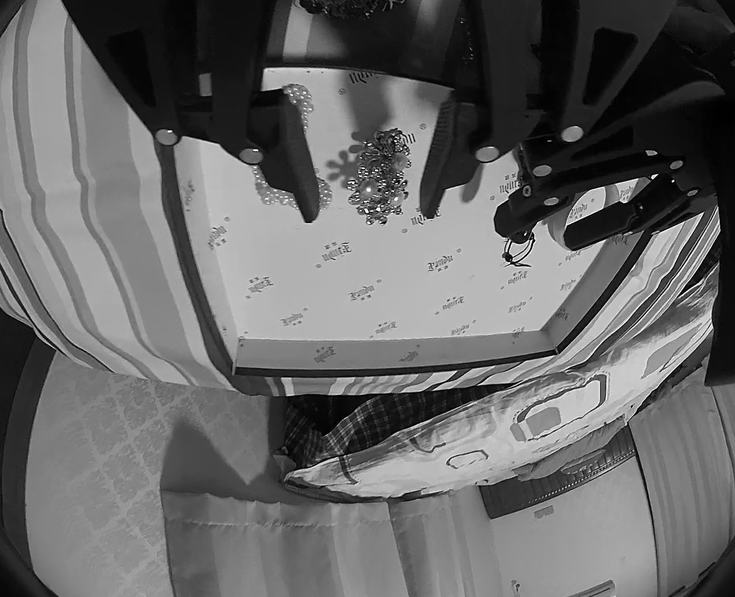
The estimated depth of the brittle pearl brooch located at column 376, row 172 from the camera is 136 mm.
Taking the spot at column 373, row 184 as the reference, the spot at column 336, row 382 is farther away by 194 mm.
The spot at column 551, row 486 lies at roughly 1739 mm from the camera.
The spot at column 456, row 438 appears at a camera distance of 621 mm.
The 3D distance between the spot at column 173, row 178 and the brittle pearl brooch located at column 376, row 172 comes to 98 mm.
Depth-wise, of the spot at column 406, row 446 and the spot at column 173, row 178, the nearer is the spot at column 173, row 178.
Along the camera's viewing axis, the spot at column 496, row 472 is 1374 mm out.
